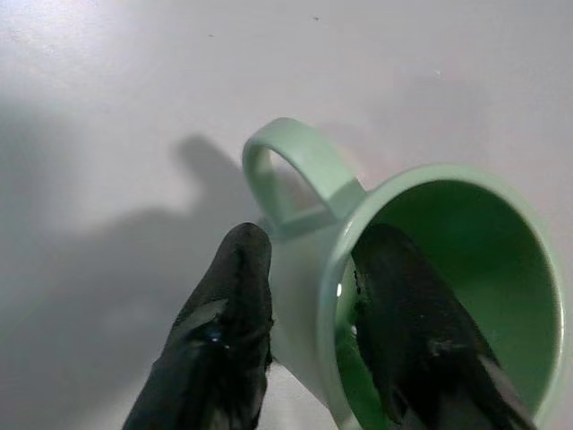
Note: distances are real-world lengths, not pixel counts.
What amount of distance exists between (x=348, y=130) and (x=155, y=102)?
9.4cm

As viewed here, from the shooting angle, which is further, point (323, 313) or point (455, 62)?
point (455, 62)

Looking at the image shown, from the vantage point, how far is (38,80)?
14.1 centimetres

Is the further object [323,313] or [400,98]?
[400,98]

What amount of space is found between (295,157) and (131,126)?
0.09 m

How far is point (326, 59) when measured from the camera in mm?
184

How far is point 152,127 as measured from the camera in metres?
0.15

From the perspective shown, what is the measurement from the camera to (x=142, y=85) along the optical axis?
0.504 ft

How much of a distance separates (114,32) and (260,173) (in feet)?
0.30

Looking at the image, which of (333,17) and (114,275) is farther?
(333,17)

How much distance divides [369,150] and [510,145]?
11.0cm

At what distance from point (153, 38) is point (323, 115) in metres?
0.08

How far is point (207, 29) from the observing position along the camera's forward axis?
0.16 m

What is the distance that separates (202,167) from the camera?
0.524 feet

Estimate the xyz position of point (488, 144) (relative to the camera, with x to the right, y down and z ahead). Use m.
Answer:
(0.126, -0.041, 0.226)

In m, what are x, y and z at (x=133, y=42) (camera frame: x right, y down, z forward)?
(-0.064, -0.071, 0.153)

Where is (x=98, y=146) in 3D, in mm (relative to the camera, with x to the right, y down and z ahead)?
(-76, -26, 147)

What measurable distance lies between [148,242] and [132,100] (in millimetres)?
60

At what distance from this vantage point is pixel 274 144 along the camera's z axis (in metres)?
0.10

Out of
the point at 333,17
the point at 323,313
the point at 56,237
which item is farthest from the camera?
the point at 333,17

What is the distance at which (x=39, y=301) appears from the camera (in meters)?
0.14

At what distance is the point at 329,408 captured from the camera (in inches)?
3.27

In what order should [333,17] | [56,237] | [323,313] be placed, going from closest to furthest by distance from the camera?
1. [323,313]
2. [56,237]
3. [333,17]
